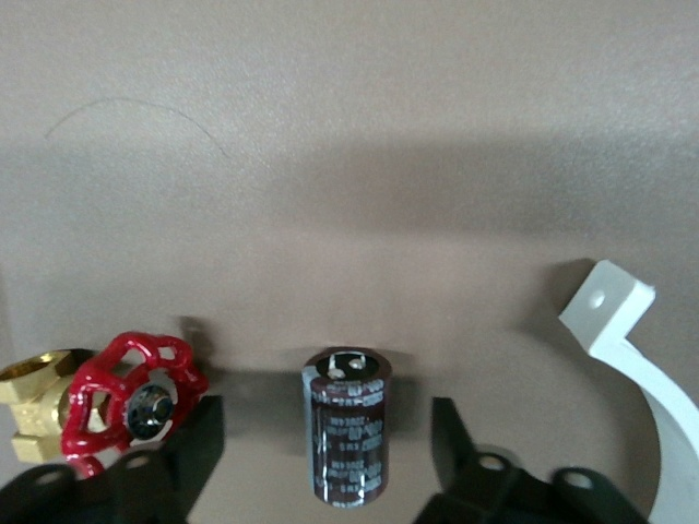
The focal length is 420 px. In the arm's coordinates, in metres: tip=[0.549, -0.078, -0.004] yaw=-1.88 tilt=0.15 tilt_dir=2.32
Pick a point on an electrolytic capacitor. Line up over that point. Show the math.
Electrolytic capacitor: at (346, 426)
Going straight down, the gripper lands at: (326, 426)
Error right in the picture ≈ 0.010 m
Error up in the picture ≈ 0.018 m
Picture right, in the arm's axes = (cos(yaw), sin(yaw)) = (cos(-1.88), sin(-1.88)) = (-0.304, -0.953)
Picture up, in the arm's axes = (-sin(yaw), cos(yaw)) = (0.953, -0.304)
Move = error right · picture right + error up · picture up = 0.010 · (-0.304, -0.953) + 0.018 · (0.953, -0.304) = (0.014, -0.015) m
Goal = tip + move = (0.549, -0.078) + (0.014, -0.015) = (0.563, -0.093) m
Length of the move = √(0.014² + (-0.015)²) = 0.021 m
Lined up already (within 0.02 m)? 0.021 ≥ 0.02, so no
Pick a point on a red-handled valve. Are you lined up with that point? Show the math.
Red-handled valve: at (130, 389)
Going straight down, the gripper lands at: (326, 426)
Error right in the picture ≈ -0.056 m
Error up in the picture ≈ 0.033 m
Picture right, in the arm's axes = (cos(yaw), sin(yaw)) = (cos(-1.88), sin(-1.88)) = (-0.304, -0.953)
Picture up, in the arm's axes = (-sin(yaw), cos(yaw)) = (0.953, -0.304)
Move = error right · picture right + error up · picture up = -0.056 · (-0.304, -0.953) + 0.033 · (0.953, -0.304) = (0.048, 0.043) m
Goal = tip + move = (0.549, -0.078) + (0.048, 0.043) = (0.597, -0.035) m
Length of the move = √(0.048² + 0.043²) = 0.064 m
Lined up (within 0.02 m)? 0.064 ≥ 0.02, so no
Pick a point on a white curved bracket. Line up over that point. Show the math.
White curved bracket: at (627, 360)
Going straight down, the gripper lands at: (326, 426)
Error right in the picture ≈ 0.094 m
Error up in the picture ≈ 0.042 m
Picture right, in the arm's axes = (cos(yaw), sin(yaw)) = (cos(-1.88), sin(-1.88)) = (-0.304, -0.953)
Picture up, in the arm's axes = (-sin(yaw), cos(yaw)) = (0.953, -0.304)
Move = error right · picture right + error up · picture up = 0.094 · (-0.304, -0.953) + 0.042 · (0.953, -0.304) = (0.011, -0.102) m
Goal = tip + move = (0.549, -0.078) + (0.011, -0.102) = (0.560, -0.180) m
Length of the move = √(0.011² + (-0.102)²) = 0.103 m
Lined up already (within 0.02 m)? 0.103 ≥ 0.02, so no
